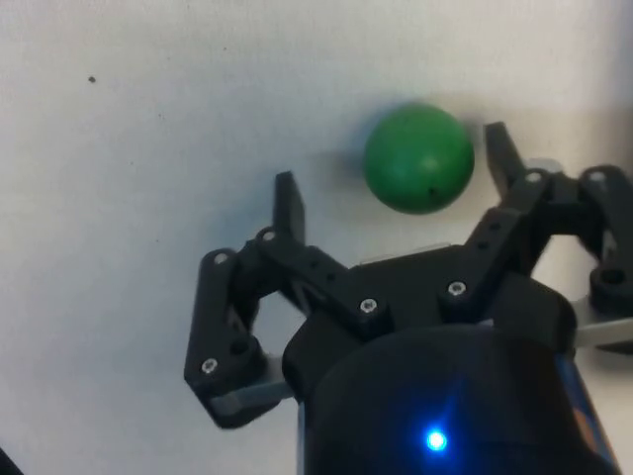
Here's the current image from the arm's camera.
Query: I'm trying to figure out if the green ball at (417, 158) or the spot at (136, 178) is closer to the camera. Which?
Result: green ball at (417, 158)
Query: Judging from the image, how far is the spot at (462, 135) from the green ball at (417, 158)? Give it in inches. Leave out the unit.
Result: 0.9
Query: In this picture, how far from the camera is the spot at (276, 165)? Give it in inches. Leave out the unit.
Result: 10.7
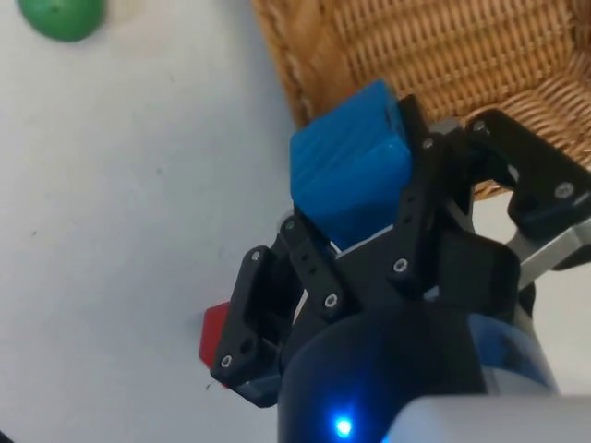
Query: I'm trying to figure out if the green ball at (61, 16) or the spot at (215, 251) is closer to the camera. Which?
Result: green ball at (61, 16)
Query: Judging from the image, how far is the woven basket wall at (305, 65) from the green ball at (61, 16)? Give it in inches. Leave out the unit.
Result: 5.0
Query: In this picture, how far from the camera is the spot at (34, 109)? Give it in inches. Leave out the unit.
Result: 14.3
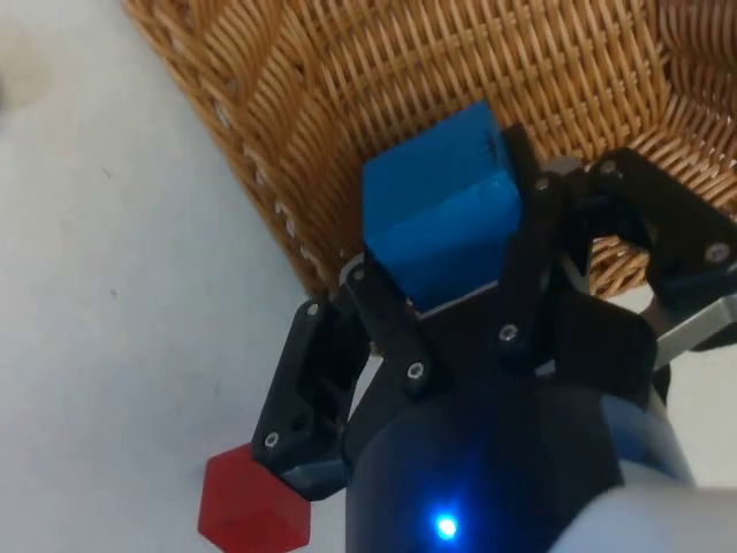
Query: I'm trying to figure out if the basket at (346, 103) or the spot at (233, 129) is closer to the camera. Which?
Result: spot at (233, 129)
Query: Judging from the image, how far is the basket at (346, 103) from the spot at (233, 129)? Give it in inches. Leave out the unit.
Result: 2.5
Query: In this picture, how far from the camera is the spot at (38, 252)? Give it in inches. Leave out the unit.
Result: 13.2
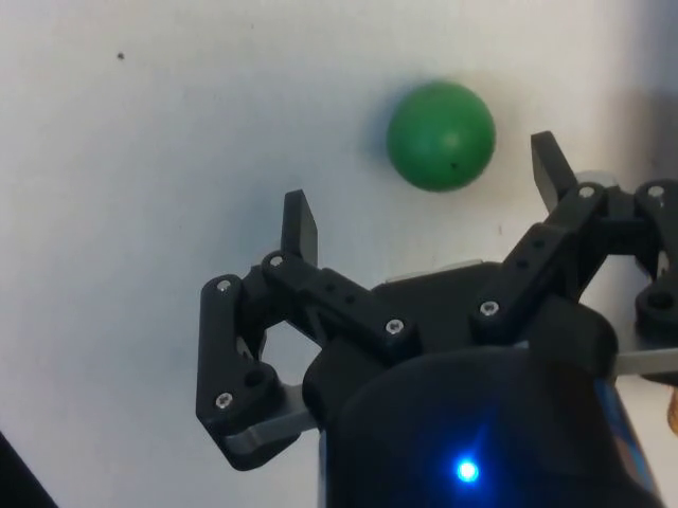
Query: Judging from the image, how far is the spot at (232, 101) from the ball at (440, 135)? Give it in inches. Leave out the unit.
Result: 3.7
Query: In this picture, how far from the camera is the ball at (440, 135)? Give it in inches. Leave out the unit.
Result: 9.6
